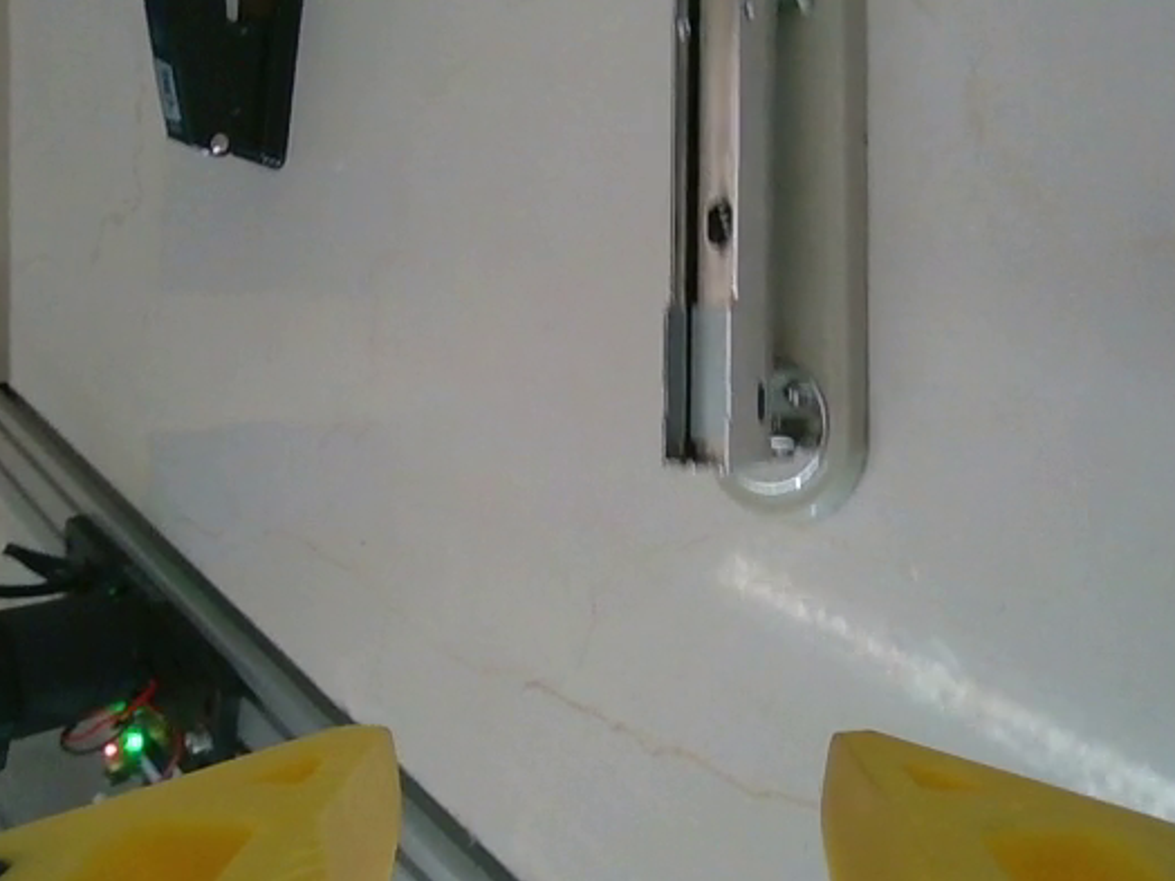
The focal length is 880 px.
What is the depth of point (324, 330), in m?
0.32
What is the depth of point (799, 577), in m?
0.20
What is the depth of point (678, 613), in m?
0.22
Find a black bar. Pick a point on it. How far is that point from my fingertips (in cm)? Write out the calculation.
Where the fingertips would meet: pixel (611, 770), depth ~ 9.4 cm
Black bar: pixel (227, 30), depth ~ 30.0 cm
Ahead = object depth - fingertip depth = 30.0 - 9.4 = 20.6 cm
Right of the fingertips ~ -12.9 cm
Down from the fingertips ~ -17.9 cm
Total distance = sqrt(ahead**2 + right**2 + down**2) = sqrt(20.6**2 + (-12.9)**2 + (-17.9)**2) = 30.2 cm
